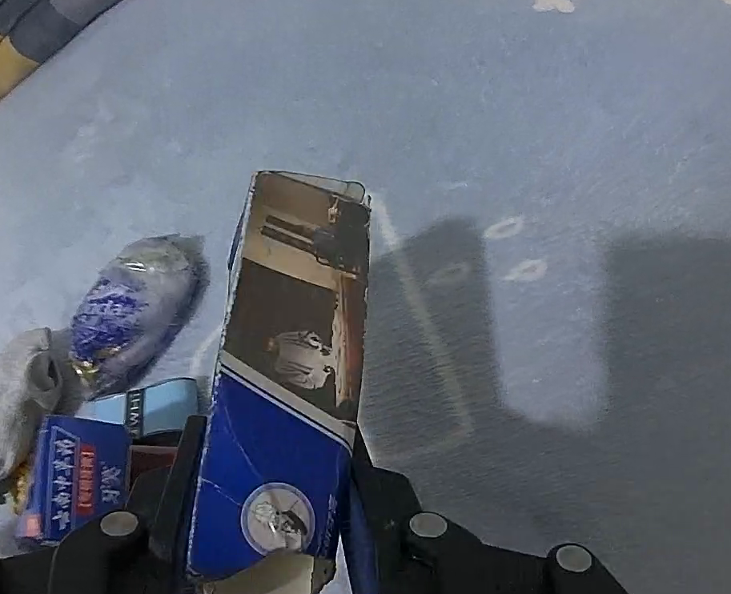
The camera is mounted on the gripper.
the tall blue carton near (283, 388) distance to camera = 3.8 inches.
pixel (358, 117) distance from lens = 9.8 inches.
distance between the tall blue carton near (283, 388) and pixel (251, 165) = 7.5 inches.
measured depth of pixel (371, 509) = 3.4 inches.
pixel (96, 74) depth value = 17.0 inches.
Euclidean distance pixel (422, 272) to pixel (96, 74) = 17.8 inches.
